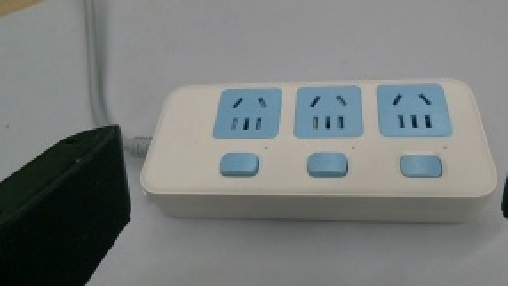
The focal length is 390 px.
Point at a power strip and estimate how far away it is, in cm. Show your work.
Location: (338, 150)
Endpoints: (150, 150), (489, 150)
Size in pixels = 489 - 150 = 339 px
Actual size ≈ 16.4 cm
Depth = focal length × actual size / size in pixels = 390 × 16.4 / 339 = 18.9 cm
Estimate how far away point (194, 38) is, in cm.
29.4
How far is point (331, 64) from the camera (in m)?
0.259
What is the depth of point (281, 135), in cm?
19.2
